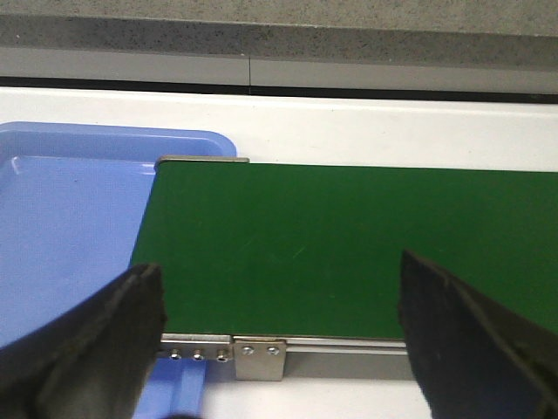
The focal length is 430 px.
The spot at (178, 52) is farther from the camera than the spot at (499, 364) by 41.4 centimeters.
For the spot at (393, 133) versus the spot at (149, 262), closer to the camera is the spot at (149, 262).
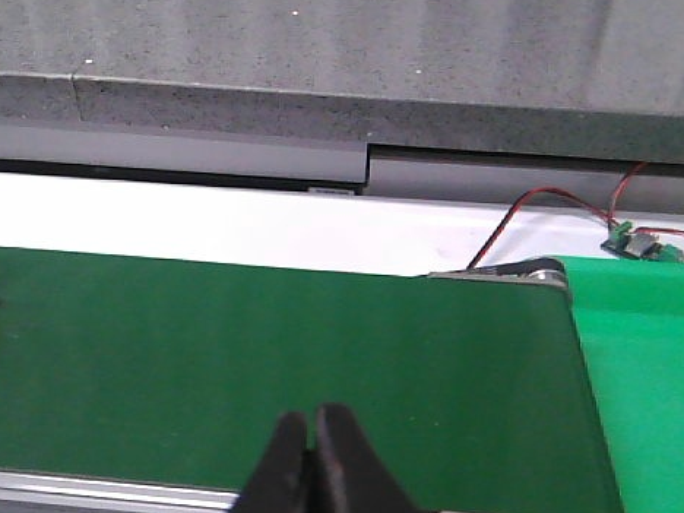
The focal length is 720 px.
For the spot at (367, 405) versus the spot at (521, 222), closer to the camera is the spot at (367, 405).
